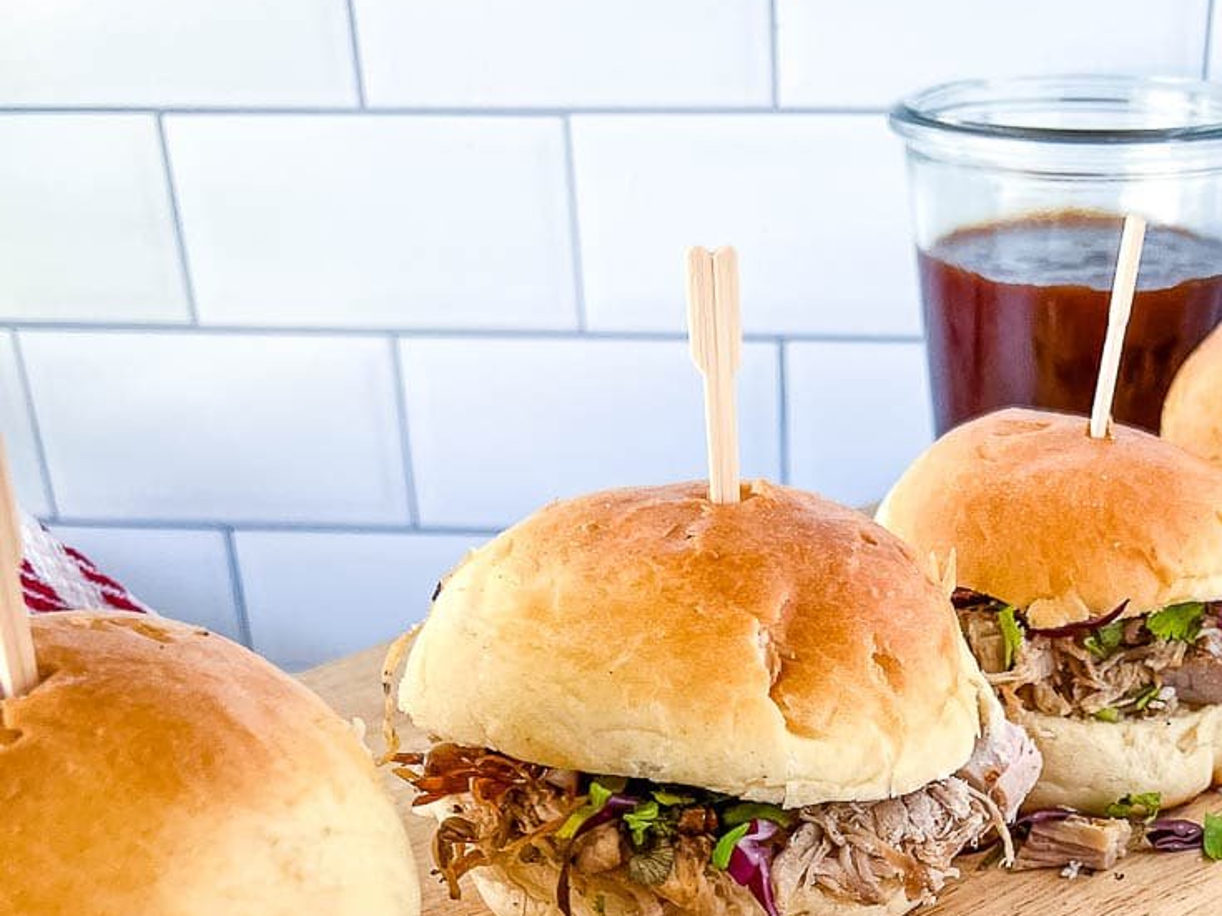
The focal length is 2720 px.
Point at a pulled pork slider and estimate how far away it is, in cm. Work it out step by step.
Position in the image: (702, 732)
Edges: (403, 702), (1031, 762)
Size in pixels = √((1031 - 403)² + (762 - 702)²) = 631 px
Physical size ≈ 8.3 cm
Depth = focal length · physical size / size in pixels = 2720 · 8.3 / 631 = 35.8 cm
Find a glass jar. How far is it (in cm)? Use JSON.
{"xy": [1064, 223], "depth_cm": 47.1}
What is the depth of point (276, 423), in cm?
54.9
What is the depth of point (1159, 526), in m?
0.396
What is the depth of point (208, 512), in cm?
56.5
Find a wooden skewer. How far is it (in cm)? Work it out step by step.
Position in the image: (717, 359)
Edges: (709, 250), (727, 506)
Size in pixels = √((727 - 709)² + (506 - 250)²) = 257 px
Physical size ≈ 3.4 cm
Depth = focal length · physical size / size in pixels = 2720 · 3.4 / 257 = 36.0 cm
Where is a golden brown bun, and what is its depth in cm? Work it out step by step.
Position in the image: (702, 649)
Edges: (423, 625), (975, 669)
Size in pixels = √((975 - 423)² + (669 - 625)²) = 554 px
Physical size ≈ 7.2 cm
Depth = focal length · physical size / size in pixels = 2720 · 7.2 / 554 = 35.4 cm
